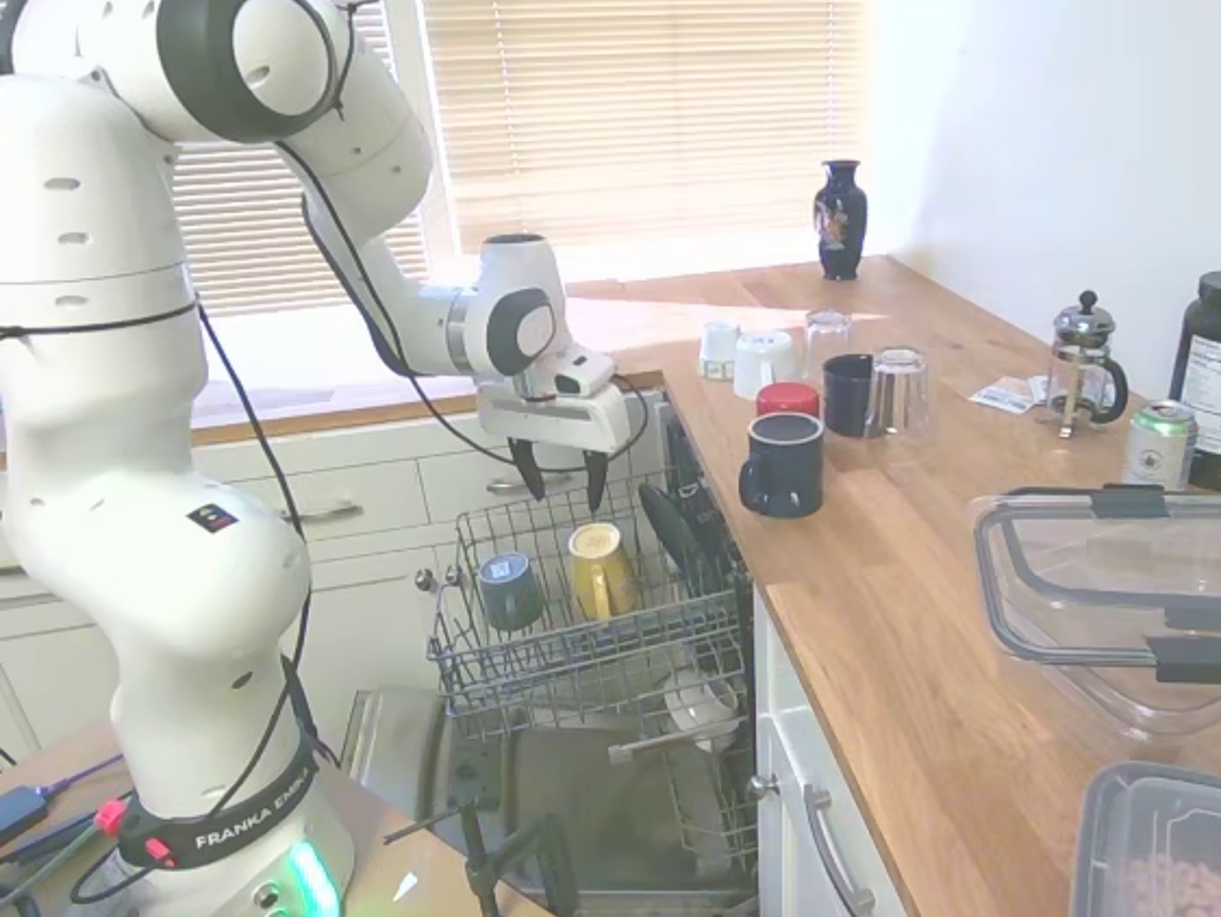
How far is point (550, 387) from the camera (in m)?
0.965
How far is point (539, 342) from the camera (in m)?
0.897
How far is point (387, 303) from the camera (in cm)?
86.2
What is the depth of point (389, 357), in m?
0.892
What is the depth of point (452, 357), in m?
0.866
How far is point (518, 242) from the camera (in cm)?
90.8
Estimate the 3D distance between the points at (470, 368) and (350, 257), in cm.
15.7
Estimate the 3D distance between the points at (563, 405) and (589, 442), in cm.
5.3
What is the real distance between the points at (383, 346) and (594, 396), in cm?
23.0
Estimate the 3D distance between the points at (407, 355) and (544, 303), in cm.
15.1
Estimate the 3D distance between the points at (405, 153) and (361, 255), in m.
0.158
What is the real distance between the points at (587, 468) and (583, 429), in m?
0.061
